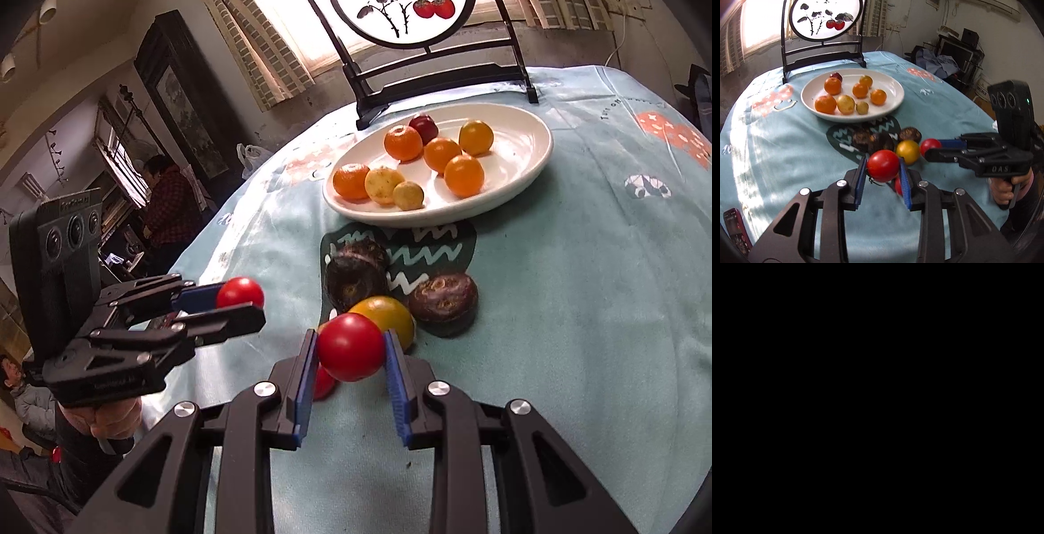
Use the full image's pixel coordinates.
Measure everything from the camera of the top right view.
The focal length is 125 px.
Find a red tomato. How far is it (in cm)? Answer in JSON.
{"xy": [883, 165], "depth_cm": 10.2}
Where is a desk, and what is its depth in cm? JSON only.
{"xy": [780, 145], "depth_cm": 17.2}
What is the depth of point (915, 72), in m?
0.495
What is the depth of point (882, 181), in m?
0.107
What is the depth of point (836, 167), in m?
0.174
